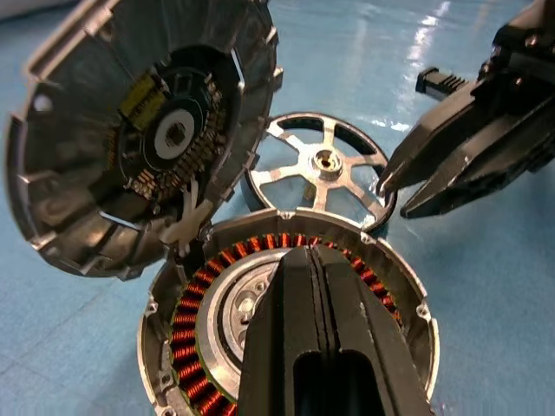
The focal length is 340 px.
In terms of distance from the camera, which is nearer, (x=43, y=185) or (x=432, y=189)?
(x=43, y=185)

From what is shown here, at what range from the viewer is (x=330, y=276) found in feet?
0.264

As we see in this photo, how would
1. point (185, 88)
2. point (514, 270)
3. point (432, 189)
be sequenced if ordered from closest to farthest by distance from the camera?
point (185, 88)
point (432, 189)
point (514, 270)

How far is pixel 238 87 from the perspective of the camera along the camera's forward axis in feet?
0.370

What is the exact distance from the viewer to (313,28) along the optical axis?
1.403 feet

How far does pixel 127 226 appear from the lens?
0.101 metres

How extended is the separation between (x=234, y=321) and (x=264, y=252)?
0.102 feet

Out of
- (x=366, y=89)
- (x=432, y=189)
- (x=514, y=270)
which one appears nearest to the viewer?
(x=432, y=189)

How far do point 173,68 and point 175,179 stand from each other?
37 millimetres

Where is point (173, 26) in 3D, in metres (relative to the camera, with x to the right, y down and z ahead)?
(-0.023, -0.042, 0.075)

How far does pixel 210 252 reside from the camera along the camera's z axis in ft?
0.458

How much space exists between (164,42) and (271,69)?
5.0 centimetres

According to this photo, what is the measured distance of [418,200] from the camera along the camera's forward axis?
123mm

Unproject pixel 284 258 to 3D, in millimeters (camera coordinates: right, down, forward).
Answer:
(2, 11, 91)

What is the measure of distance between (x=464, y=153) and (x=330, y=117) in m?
0.094

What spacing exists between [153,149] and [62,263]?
0.038 metres

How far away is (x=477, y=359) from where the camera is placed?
0.449 ft

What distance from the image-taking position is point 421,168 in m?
0.135

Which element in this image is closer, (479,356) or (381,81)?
(479,356)

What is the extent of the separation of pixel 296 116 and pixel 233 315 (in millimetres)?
122

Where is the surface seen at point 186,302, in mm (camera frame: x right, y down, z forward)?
(-32, 31, 122)

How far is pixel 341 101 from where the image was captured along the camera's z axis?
0.289 meters

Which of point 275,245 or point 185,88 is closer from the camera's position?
point 185,88
